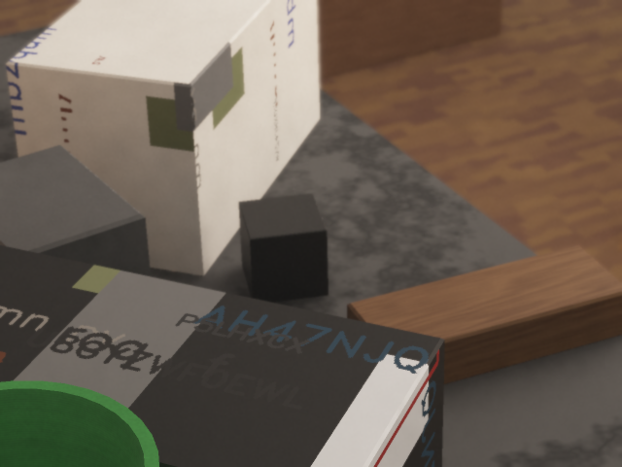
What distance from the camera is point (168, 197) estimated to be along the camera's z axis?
21.11 inches

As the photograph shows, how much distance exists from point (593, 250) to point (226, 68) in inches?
68.90

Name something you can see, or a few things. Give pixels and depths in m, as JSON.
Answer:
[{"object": "box", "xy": [174, 107], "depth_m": 0.517}]

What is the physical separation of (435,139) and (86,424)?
2.229 metres

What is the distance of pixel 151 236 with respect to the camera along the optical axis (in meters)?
0.547

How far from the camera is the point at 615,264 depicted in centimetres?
220.1

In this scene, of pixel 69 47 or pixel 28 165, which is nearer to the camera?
pixel 28 165

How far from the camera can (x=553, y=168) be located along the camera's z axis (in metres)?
2.449

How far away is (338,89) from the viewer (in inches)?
107.10

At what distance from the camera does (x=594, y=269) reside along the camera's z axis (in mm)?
514

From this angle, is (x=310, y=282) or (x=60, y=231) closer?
(x=60, y=231)

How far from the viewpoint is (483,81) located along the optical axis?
2.733 m

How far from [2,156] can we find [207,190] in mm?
130

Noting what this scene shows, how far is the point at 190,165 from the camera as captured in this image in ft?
1.728

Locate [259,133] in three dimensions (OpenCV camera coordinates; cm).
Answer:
(-1.9, -3.7, 58.3)

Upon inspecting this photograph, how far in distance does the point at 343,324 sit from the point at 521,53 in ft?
8.189

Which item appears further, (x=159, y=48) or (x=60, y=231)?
(x=159, y=48)

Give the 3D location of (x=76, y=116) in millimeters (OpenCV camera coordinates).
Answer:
(-80, -40, 532)
